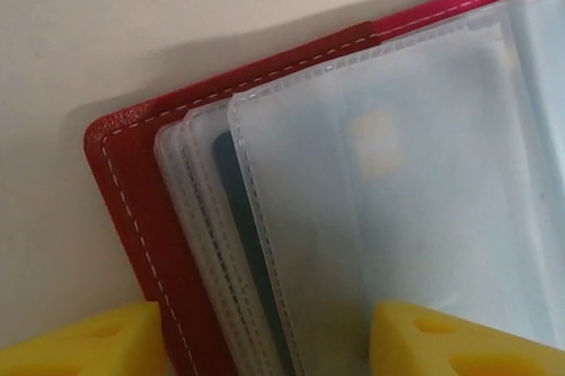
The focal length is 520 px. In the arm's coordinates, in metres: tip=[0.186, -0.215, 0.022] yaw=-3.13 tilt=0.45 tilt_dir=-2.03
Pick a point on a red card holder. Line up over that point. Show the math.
Red card holder: pixel (120, 138)
Spot straight below the gripper: (264, 319)
Error right in the image ≈ -0.026 m
Error up in the image ≈ 0.034 m
Image right, in the arm's axes = (cos(yaw), sin(yaw)) = (cos(-3.13), sin(-3.13)) = (-1.000, -0.012)
Image up, in the arm's axes = (-sin(yaw), cos(yaw)) = (0.012, -1.000)
Move = error right * image right + error up * image up = -0.026 * (-1.000, -0.012) + 0.034 * (0.012, -1.000) = (0.026, -0.034) m
Goal = tip + move = (0.186, -0.215) + (0.026, -0.034) = (0.212, -0.249) m
Distance to move = sqrt(0.026^2 + (-0.034)^2) = 0.043 m
Lined up before the move (within 0.02 m)? 0.043 >= 0.02, so no
